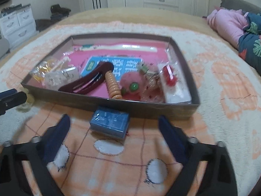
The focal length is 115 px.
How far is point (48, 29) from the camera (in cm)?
64.4
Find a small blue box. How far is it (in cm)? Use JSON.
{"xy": [109, 124], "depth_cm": 12.4}
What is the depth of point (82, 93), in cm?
18.3
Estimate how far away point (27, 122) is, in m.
0.143
